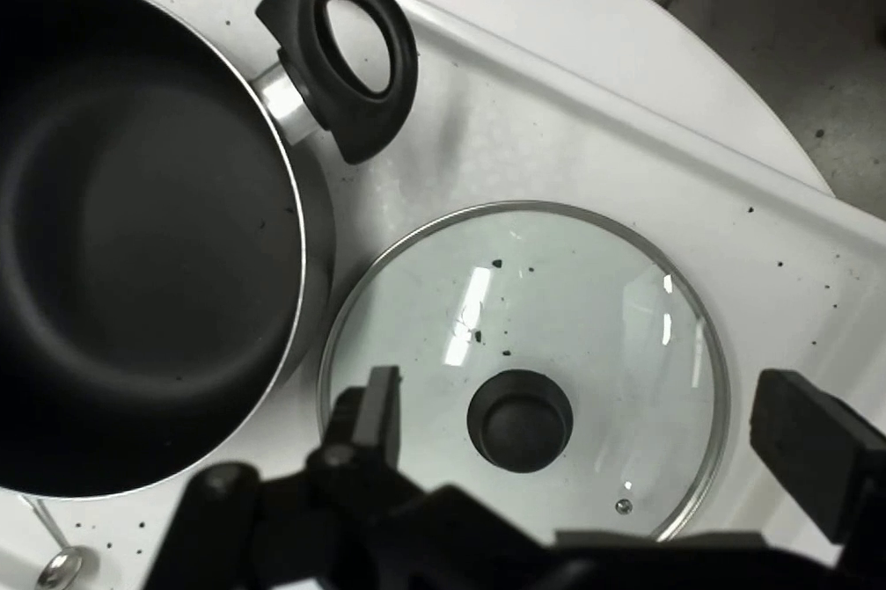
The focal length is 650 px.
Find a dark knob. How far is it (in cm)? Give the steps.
Position in the image: (519, 411)
Endpoints: (474, 397), (566, 443)
Span in the image = sqrt((566 - 474)^2 + (443 - 397)^2) = 103 px
True span ≈ 5.9 cm
Distance = focal length * true span / span in the image = 650 * 5.9 / 103 = 37.2 cm
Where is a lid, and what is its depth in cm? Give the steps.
Position in the image: (535, 317)
Endpoints: (358, 282), (722, 445)
Span in the image = sqrt((722 - 358)^2 + (445 - 282)^2) = 399 px
True span ≈ 24.5 cm
Distance = focal length * true span / span in the image = 650 * 24.5 / 399 = 39.9 cm
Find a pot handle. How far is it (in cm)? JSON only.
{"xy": [359, 112], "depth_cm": 29.4}
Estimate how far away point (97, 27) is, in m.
0.35
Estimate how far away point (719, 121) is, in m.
0.37
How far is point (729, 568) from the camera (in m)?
0.09
